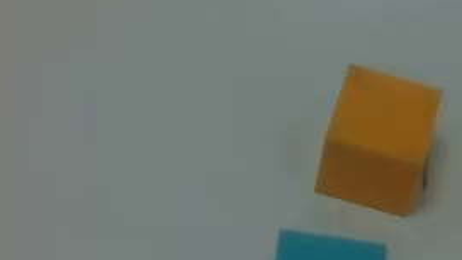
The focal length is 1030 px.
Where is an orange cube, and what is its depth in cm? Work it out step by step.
Location: (379, 135)
Edges: (362, 205), (397, 79)
Apparent size = √((397 - 362)² + (205 - 79)²) = 131 px
True size ≈ 5.4 cm
Depth = focal length × true size / apparent size = 1030 × 5.4 / 131 = 42.5 cm
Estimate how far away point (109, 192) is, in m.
0.416
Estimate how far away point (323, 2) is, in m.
0.497
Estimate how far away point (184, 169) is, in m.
0.428
